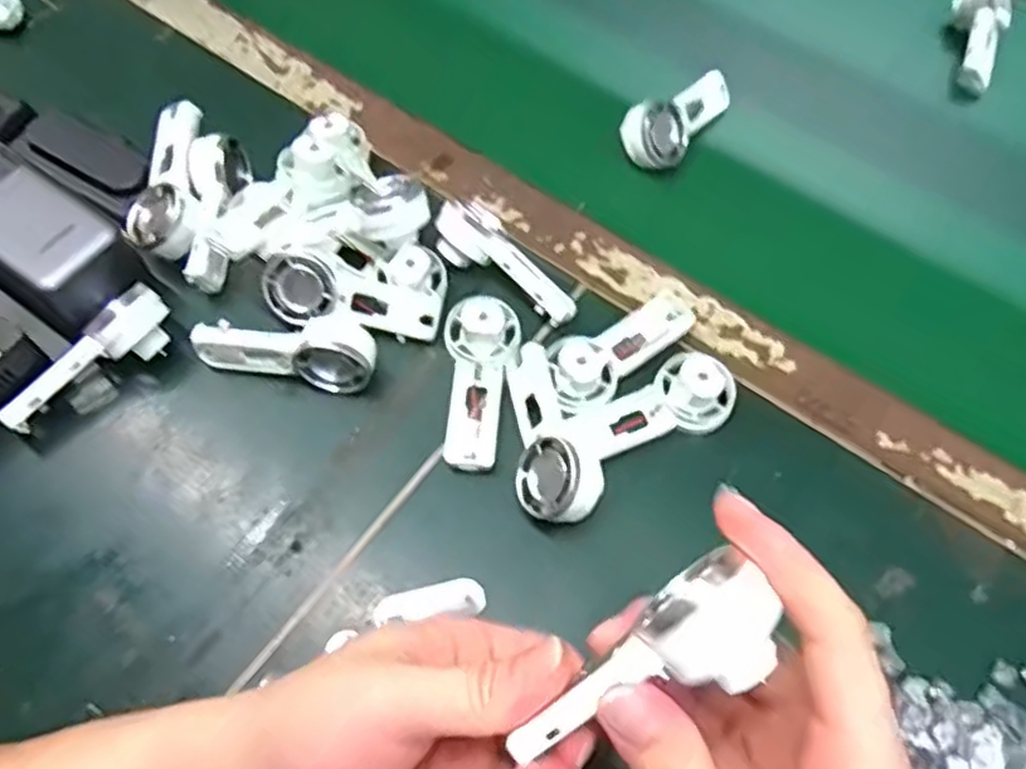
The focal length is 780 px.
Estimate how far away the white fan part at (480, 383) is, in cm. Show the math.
Edge pixels: (482, 294), (480, 472)
Real size ≈ 9.2 cm
Apparent size = √((482 - 480)² + (472 - 294)²) = 178 px
Depth = focal length · real size / apparent size = 780 · 9.2 / 178 = 40.3 cm
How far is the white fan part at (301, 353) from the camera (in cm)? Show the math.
Edge pixels: (193, 327), (376, 366)
Real size ≈ 9.8 cm
Apparent size = √((376 - 193)² + (366 - 327)²) = 187 px
Depth = focal length · real size / apparent size = 780 · 9.8 / 187 = 40.9 cm
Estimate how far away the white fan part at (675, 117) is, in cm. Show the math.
Edge pixels: (622, 150), (730, 102)
Real size ≈ 7.5 cm
Apparent size = √((730 - 622)² + (150 - 102)²) = 118 px
Depth = focal length · real size / apparent size = 780 · 7.5 / 118 = 49.6 cm
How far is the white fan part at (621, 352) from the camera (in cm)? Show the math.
Edge pixels: (552, 384), (695, 317)
Real size ≈ 8.4 cm
Apparent size = √((695 - 552)² + (384 - 317)²) = 158 px
Depth = focal length · real size / apparent size = 780 · 8.4 / 158 = 41.5 cm
